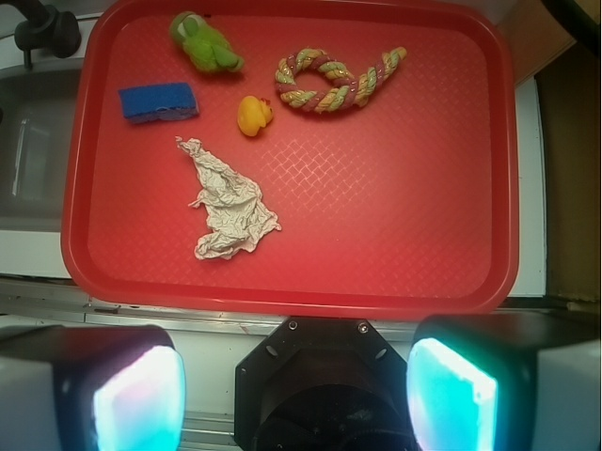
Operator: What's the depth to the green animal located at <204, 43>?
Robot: About 264 millimeters
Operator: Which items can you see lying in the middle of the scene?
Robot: Green plush toy, blue sponge-like block, yellow duck, twisted rope, crumpled paper
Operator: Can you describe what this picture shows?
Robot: A view from above a red tray holding a green plush toy, a blue sponge-like block, a yellow toy duck, a twisted rope and a crumpled piece of paper, with a gripper's glowing fingers at the bottom.
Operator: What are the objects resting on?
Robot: They are resting on a red plastic tray with raised edges.
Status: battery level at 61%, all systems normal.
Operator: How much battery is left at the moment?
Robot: 61%
